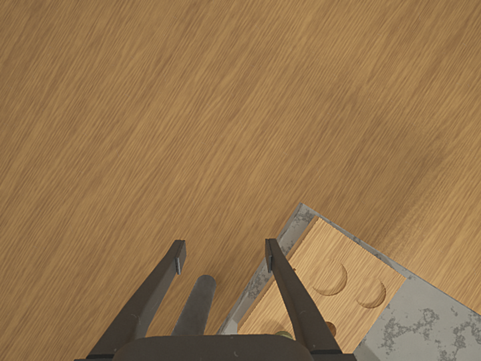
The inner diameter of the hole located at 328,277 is 2.1 inches.
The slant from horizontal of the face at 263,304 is 1 deg.
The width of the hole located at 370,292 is 1.7 inches.
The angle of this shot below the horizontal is 88 deg.
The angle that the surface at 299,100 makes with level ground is 0 deg.
